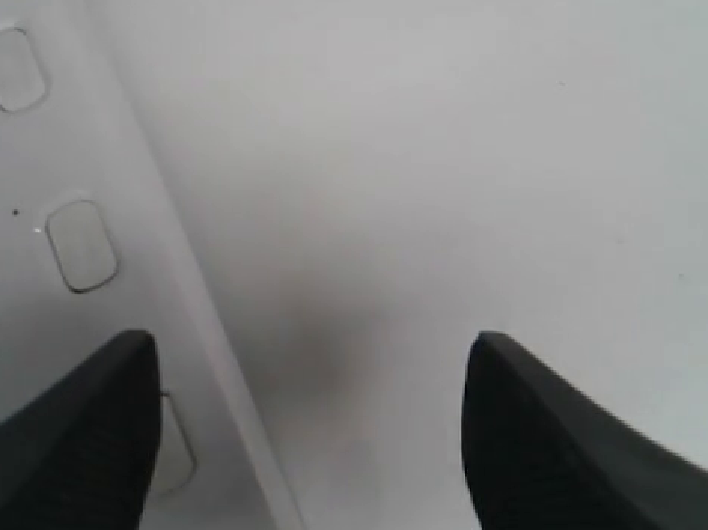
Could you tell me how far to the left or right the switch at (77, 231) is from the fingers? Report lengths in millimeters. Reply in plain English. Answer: I need to move sideways to line up with the switch at (77, 231), and the move is 47mm left.
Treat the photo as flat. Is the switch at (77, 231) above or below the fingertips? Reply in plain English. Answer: In the photo, the switch at (77, 231) is above the fingertips.
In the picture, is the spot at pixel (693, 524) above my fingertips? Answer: No.
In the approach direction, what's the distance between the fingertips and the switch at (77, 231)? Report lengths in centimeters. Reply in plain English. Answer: The along-axis distance from the fingertips to the switch at (77, 231) works out to 4.3cm.
